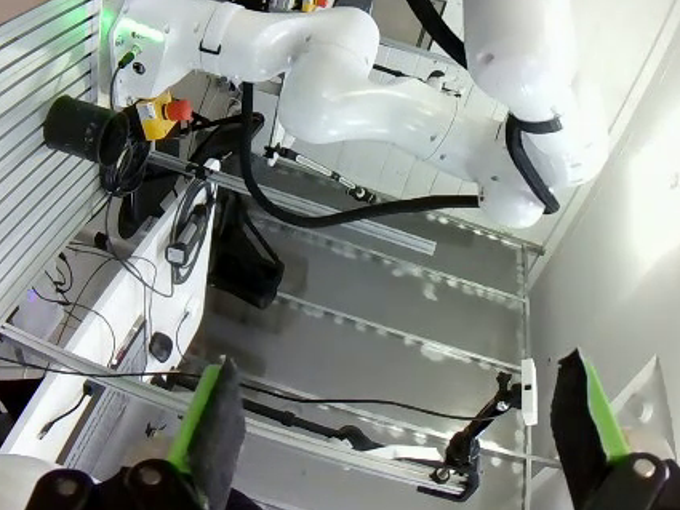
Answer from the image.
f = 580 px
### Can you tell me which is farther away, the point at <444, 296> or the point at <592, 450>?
For the point at <444, 296> versus the point at <592, 450>, the deeper object is the point at <444, 296>.

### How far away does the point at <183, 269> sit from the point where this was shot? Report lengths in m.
From the lens, the point at <183, 269> is about 1.24 m away.

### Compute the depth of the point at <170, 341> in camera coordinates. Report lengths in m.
Relative to the camera, the point at <170, 341> sits at a depth of 1.28 m.

